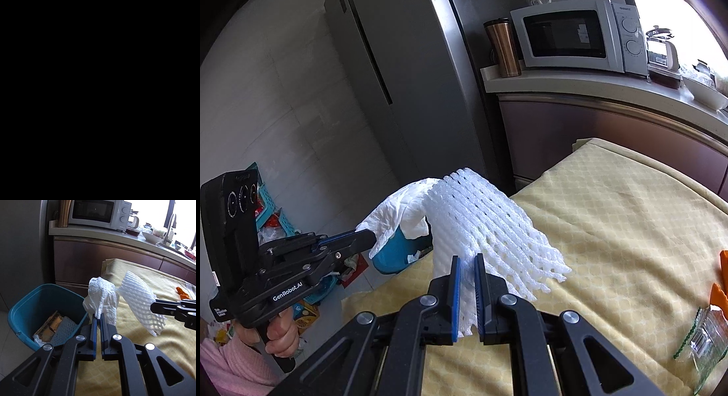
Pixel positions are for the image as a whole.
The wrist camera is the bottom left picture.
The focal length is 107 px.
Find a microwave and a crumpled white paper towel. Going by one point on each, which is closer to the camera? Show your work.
Microwave: at (96, 211), depth ≈ 59.1 cm
Crumpled white paper towel: at (102, 297), depth ≈ 13.2 cm
Depths: 13.2 < 59.1
Answer: crumpled white paper towel
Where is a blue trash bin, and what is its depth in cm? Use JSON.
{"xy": [27, 304], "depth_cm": 27.6}
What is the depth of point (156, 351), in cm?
6.0
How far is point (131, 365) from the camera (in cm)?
4.9
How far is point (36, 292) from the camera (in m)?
0.301
